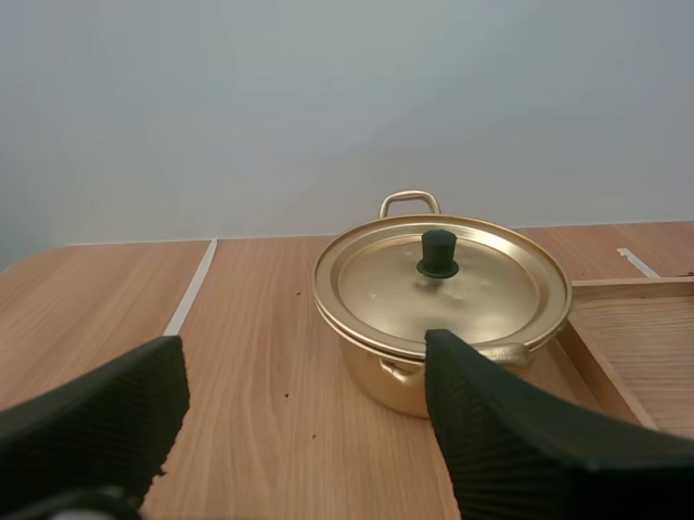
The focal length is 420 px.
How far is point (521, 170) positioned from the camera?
463 mm

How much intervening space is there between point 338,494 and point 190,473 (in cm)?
8.7

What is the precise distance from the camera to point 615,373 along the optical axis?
0.886 feet

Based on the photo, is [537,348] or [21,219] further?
[21,219]

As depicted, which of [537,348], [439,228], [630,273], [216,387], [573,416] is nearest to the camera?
[573,416]

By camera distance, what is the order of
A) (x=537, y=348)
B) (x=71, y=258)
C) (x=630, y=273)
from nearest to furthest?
1. (x=537, y=348)
2. (x=630, y=273)
3. (x=71, y=258)

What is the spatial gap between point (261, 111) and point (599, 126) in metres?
0.350

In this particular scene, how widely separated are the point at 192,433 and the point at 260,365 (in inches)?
2.70

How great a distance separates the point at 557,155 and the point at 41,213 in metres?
0.578

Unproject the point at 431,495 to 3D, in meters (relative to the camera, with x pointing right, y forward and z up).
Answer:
(0.042, 0.229, -0.130)

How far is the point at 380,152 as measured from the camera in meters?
0.446

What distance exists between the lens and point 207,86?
1.326ft

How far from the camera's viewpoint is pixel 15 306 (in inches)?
15.35

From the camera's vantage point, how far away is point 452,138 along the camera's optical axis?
0.442m

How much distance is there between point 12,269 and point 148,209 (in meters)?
0.152

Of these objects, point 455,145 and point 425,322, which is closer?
point 425,322

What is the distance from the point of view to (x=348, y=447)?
25.6 cm

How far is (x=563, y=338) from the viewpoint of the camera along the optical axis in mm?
322

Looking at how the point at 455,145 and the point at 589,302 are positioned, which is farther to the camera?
the point at 455,145

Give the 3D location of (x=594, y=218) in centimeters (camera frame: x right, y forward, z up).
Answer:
(28.4, 49.6, 4.8)

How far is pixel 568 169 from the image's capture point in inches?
18.27

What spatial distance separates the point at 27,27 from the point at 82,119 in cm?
8.2

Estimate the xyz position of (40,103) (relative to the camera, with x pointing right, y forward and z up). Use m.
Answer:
(-0.306, 0.406, 0.152)
